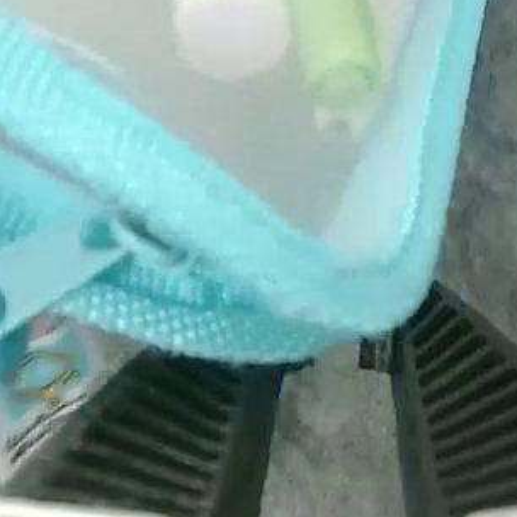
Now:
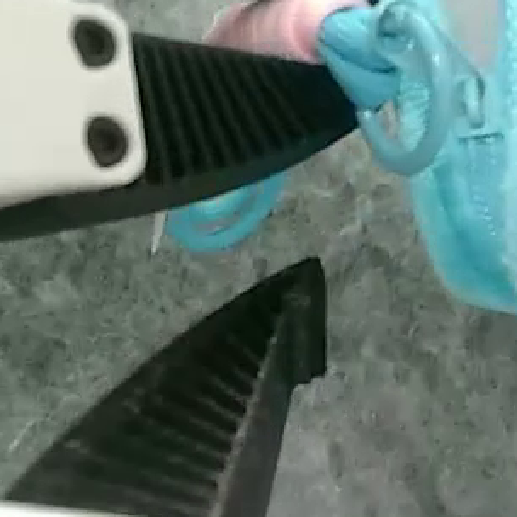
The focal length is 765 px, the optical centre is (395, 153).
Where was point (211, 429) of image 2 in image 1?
on the gripper
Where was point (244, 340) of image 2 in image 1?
on the gripper
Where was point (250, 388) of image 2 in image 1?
on the gripper
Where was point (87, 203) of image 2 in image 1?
on the gripper
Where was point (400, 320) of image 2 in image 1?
hidden
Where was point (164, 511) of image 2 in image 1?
on the gripper
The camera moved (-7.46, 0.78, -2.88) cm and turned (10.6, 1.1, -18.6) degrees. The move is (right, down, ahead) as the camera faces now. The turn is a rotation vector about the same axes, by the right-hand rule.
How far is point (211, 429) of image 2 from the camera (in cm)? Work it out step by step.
Same point in image 1: it moves with the camera, so can't triangulate
Estimated depth ≈ 8.8 cm
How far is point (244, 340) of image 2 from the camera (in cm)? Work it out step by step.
Same point in image 1: it moves with the camera, so can't triangulate
Estimated depth ≈ 10.6 cm
